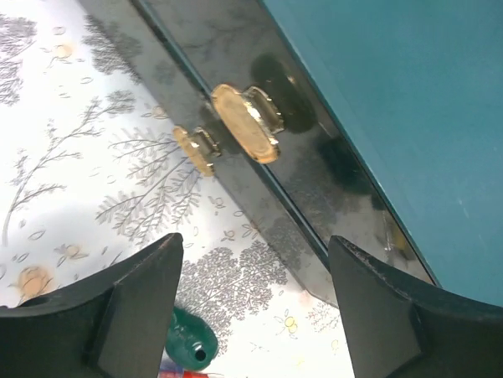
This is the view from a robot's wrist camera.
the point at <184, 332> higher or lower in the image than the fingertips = Lower.
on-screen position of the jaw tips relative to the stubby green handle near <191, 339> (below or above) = Above.
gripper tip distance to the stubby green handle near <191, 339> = 12 centimetres.
